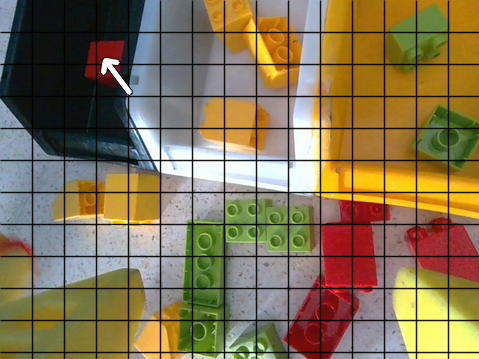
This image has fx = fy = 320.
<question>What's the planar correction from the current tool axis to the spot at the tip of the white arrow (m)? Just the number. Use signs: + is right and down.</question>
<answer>(-0.137, -0.033)</answer>
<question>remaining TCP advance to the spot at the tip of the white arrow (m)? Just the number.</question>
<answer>0.213</answer>
